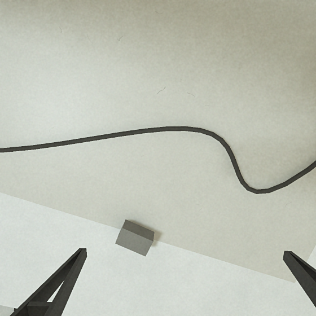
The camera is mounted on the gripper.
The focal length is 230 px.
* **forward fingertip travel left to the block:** 15 centimeters.
